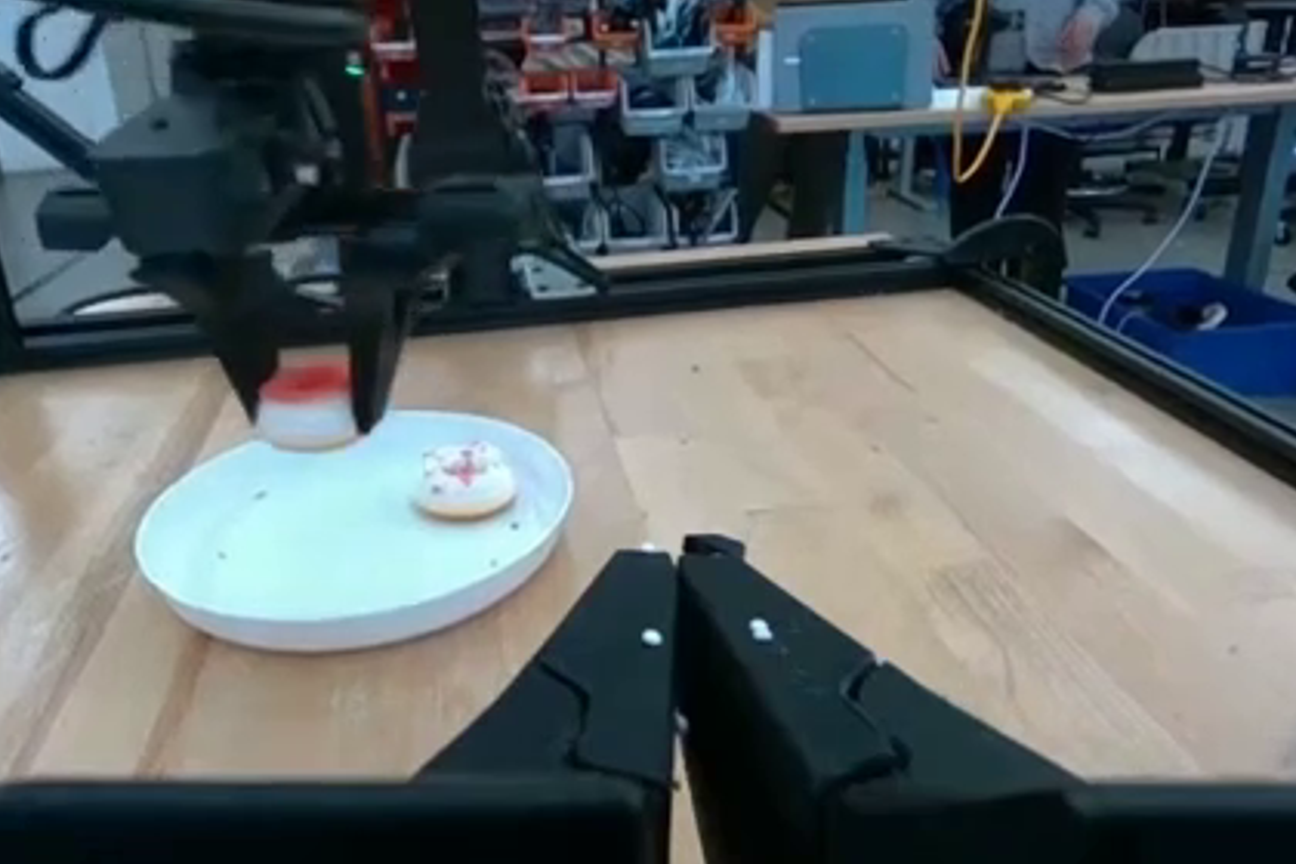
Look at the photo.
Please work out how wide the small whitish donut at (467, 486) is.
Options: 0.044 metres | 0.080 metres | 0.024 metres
0.044 metres
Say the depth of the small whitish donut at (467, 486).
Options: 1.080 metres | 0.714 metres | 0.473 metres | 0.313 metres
0.473 metres
